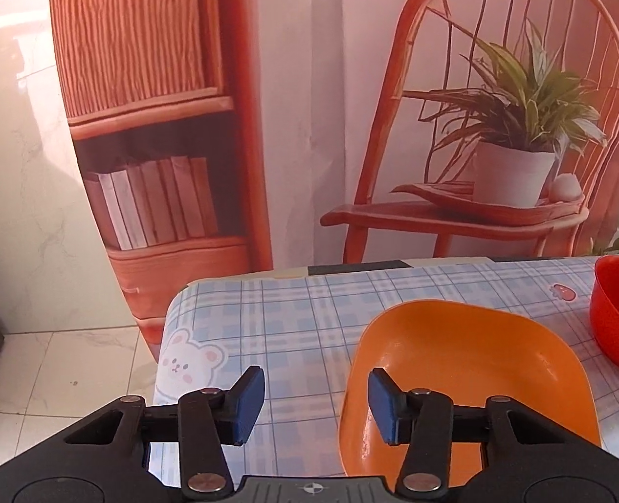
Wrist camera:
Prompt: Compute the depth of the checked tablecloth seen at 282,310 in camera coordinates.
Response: 0.257 m.

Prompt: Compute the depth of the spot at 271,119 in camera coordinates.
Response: 0.343 m.

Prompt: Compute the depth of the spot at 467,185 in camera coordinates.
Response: 0.422 m.

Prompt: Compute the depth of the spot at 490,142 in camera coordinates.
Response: 0.386 m.

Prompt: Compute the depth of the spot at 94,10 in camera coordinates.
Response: 0.242 m.

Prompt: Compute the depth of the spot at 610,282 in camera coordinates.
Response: 0.230 m.

